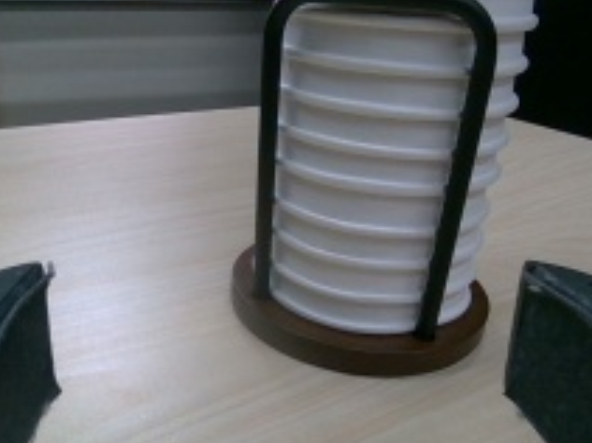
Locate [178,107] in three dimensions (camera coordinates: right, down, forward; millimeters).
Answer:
(-349, -333, 1782)

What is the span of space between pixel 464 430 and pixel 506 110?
0.346ft

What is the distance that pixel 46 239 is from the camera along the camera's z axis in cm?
29.7

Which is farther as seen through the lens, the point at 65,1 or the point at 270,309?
the point at 65,1

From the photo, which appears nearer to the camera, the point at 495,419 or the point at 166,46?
the point at 495,419

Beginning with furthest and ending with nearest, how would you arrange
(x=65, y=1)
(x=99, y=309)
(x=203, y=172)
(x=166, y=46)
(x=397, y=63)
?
(x=166, y=46)
(x=65, y=1)
(x=203, y=172)
(x=99, y=309)
(x=397, y=63)

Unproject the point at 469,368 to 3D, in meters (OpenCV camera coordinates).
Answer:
(0.064, 0.056, 0.235)

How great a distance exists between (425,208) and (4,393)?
0.159 meters

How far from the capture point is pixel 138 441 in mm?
178

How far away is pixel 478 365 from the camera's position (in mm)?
237

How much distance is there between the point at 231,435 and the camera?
18.5 cm

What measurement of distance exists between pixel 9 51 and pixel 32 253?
1378 millimetres

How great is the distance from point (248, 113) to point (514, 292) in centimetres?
35.0

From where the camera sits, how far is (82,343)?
22.1 centimetres

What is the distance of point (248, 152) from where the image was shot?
0.469 meters

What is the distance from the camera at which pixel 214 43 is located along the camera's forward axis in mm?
1771

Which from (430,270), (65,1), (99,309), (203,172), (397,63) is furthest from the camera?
(65,1)

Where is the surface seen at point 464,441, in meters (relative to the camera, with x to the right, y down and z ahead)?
(0.053, 0.070, 0.196)

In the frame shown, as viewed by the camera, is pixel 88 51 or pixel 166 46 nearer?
pixel 88 51

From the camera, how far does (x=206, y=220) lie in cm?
34.0

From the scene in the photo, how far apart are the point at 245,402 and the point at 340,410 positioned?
0.105 ft

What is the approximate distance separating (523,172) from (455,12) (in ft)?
1.078

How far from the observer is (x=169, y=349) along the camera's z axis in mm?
224
